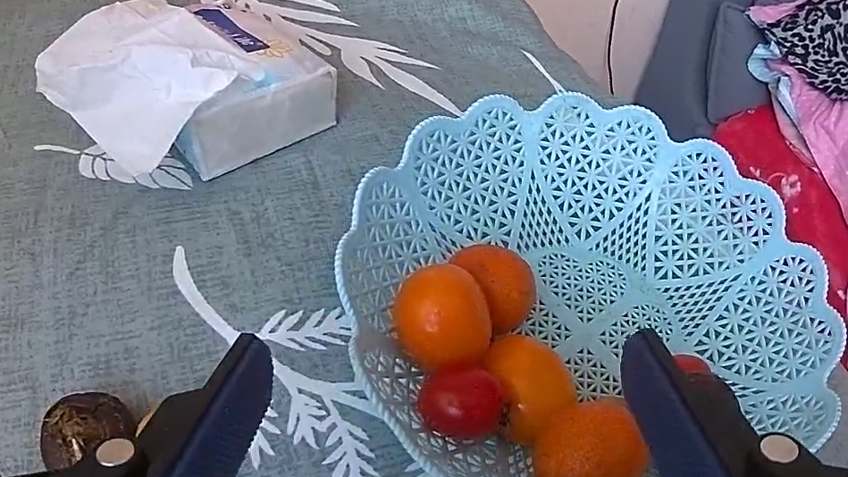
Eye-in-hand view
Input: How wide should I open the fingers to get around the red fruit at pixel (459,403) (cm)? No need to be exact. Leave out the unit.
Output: 3
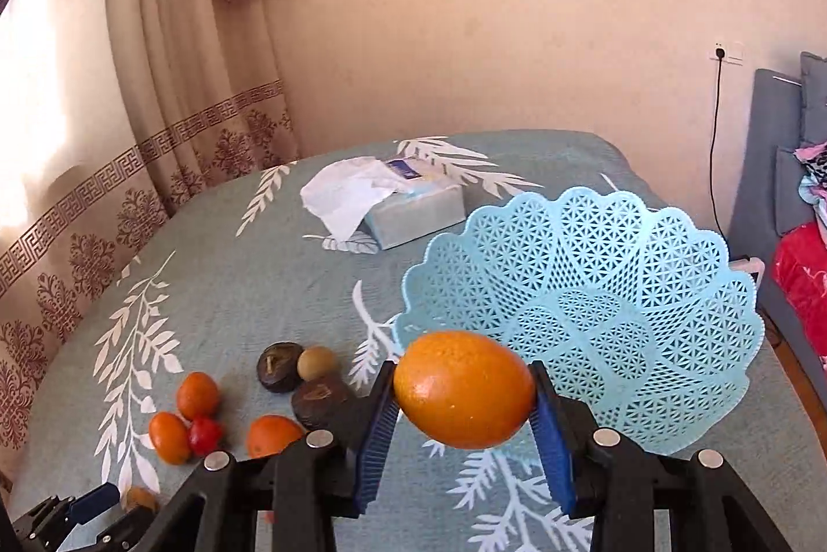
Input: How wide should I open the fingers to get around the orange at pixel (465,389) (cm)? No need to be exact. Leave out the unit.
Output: 4
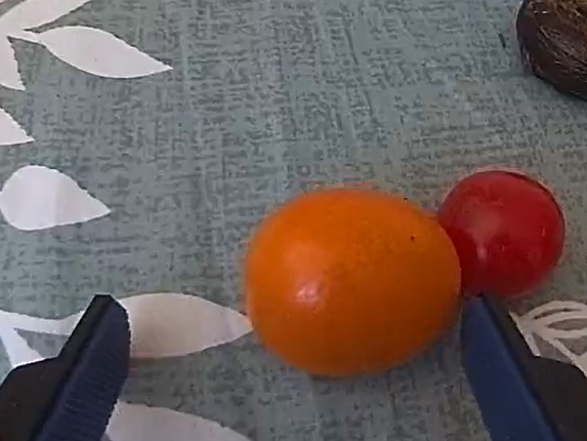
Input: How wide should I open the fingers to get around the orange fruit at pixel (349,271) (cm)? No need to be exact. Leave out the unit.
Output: 4
